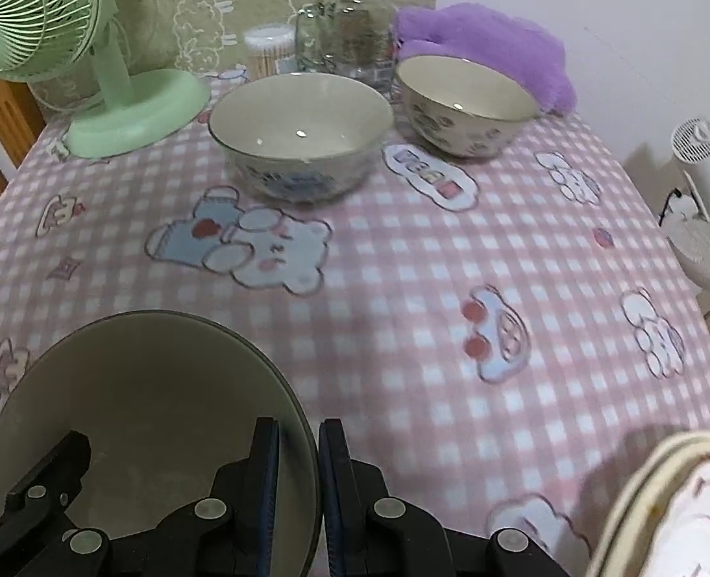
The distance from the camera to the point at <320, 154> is 303 mm.
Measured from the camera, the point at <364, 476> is 87 mm away.
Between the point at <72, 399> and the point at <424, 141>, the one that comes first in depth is the point at <72, 399>.
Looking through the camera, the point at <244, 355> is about 119 mm away.
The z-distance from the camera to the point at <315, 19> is 332 mm.
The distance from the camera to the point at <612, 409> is 218 mm.
